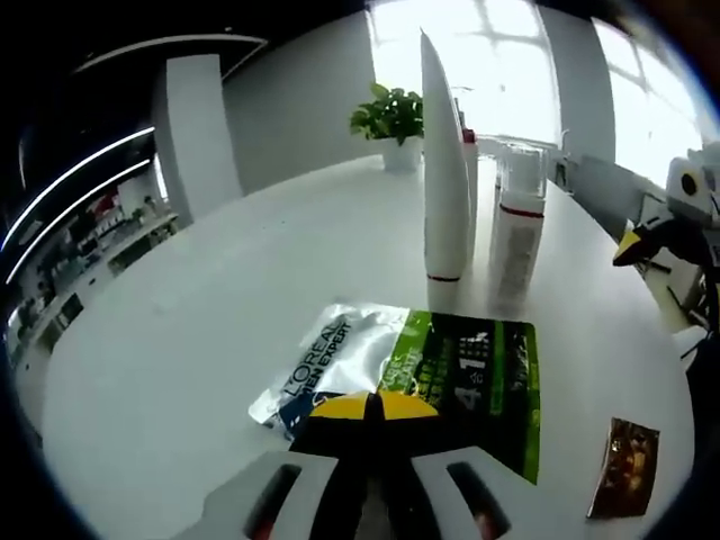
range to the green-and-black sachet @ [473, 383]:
118 mm
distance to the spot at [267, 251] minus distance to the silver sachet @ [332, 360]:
173 mm
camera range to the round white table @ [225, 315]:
203 mm
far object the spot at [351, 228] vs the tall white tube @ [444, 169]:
the spot at [351, 228]
